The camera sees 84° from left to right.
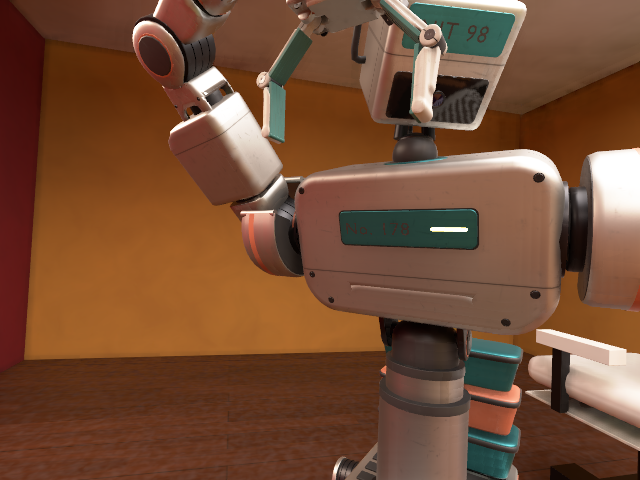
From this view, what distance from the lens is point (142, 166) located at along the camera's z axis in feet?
10.403

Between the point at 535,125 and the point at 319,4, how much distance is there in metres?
4.421

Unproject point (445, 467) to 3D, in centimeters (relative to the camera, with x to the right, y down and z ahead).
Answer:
(20.6, 37.4, 58.6)

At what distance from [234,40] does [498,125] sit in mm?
2985

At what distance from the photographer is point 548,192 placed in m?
0.432

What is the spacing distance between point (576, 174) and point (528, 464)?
109.53 inches

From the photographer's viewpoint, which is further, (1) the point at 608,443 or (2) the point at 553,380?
(1) the point at 608,443

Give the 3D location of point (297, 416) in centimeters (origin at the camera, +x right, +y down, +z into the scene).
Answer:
(-13.7, 107.5, 217.1)

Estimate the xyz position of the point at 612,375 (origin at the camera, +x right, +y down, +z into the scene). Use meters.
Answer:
(1.023, 0.474, 1.247)

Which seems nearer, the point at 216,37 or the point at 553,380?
the point at 553,380

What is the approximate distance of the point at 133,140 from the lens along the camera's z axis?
315.6cm

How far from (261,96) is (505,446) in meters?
3.381

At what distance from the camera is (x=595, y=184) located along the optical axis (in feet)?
1.342

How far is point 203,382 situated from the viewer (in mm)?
2636

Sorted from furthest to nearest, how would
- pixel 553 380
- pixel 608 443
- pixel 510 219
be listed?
pixel 608 443 → pixel 553 380 → pixel 510 219

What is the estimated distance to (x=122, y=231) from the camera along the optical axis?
123.05 inches

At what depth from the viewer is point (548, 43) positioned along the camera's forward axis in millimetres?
2737

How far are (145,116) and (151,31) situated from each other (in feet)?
10.153

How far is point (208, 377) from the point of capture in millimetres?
2739

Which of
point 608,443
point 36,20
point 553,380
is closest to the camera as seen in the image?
point 553,380

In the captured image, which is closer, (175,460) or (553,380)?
(553,380)

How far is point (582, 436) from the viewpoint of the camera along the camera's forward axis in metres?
2.086

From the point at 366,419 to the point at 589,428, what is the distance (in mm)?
1373
